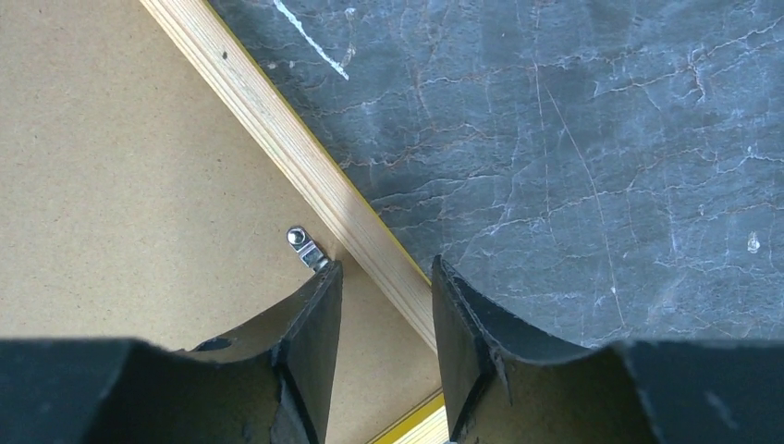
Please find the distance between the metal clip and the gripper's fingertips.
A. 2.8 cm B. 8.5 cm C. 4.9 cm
A.
